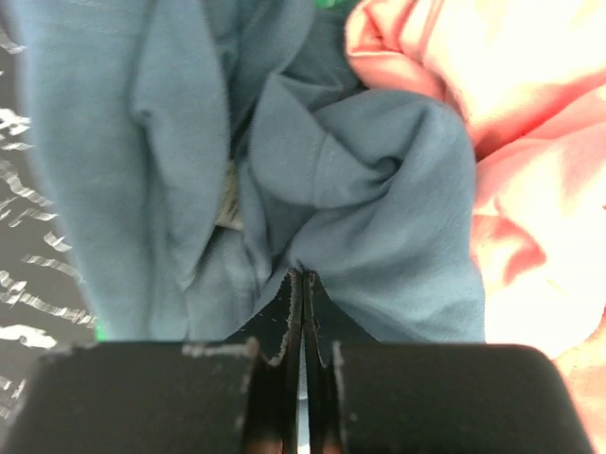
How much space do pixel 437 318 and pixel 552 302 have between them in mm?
63

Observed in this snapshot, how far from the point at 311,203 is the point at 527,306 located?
10.1cm

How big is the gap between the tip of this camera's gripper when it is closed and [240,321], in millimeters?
35

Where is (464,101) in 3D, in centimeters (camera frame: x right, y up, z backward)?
(5.1, 4.2, -12.0)

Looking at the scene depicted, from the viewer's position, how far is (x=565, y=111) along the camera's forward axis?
115mm

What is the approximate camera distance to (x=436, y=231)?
0.384ft

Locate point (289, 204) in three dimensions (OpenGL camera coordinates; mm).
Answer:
(-7, 10, -144)

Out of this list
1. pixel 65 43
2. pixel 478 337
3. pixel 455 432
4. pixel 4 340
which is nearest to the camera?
pixel 455 432

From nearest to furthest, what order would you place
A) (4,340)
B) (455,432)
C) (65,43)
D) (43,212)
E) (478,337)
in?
1. (455,432)
2. (65,43)
3. (478,337)
4. (43,212)
5. (4,340)

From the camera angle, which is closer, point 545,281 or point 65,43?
point 65,43

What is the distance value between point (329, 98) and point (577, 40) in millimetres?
78

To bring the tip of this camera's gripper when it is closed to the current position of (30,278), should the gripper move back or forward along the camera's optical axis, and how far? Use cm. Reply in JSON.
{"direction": "forward", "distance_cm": 8.2}

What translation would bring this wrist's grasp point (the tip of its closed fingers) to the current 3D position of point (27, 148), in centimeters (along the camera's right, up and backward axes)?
(-14.7, 6.3, -4.7)

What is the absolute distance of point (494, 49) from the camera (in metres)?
0.112

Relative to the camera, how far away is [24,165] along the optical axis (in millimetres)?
200

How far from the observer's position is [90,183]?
12.2cm

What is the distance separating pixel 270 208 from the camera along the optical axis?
14.7 centimetres

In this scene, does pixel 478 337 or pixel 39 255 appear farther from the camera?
pixel 39 255

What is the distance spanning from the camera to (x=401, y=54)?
133mm

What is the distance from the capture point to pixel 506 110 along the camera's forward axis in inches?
4.73

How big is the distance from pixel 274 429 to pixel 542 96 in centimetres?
12.4

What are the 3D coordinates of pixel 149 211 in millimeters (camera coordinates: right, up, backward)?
(-60, 8, -141)

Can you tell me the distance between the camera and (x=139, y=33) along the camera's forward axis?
11.2cm

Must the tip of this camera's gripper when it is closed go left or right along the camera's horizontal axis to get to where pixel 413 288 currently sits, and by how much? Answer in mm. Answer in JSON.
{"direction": "right", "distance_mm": 37}

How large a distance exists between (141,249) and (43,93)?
0.198 feet

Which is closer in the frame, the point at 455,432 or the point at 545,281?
the point at 455,432

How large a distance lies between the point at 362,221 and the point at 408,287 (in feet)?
0.087
